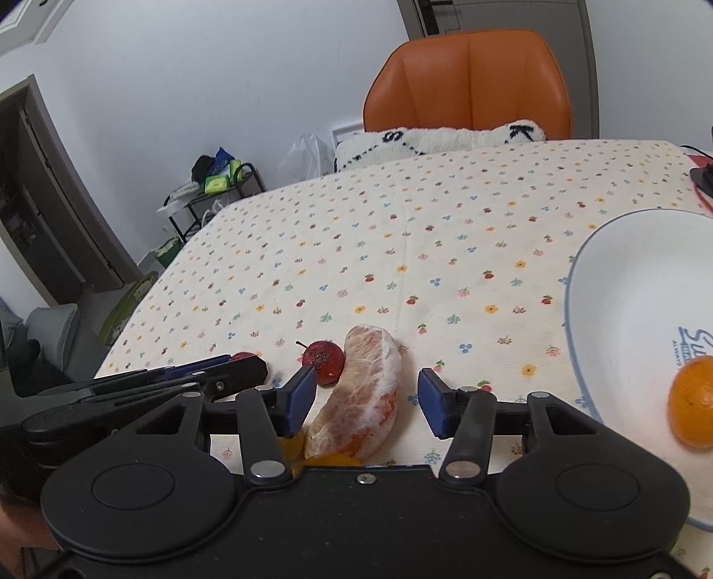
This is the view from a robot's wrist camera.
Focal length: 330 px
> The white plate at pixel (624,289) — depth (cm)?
~15.2 cm
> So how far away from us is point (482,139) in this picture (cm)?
~55.5 cm
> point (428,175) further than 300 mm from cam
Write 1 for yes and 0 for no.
1
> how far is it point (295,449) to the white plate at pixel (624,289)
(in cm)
~20.2 cm
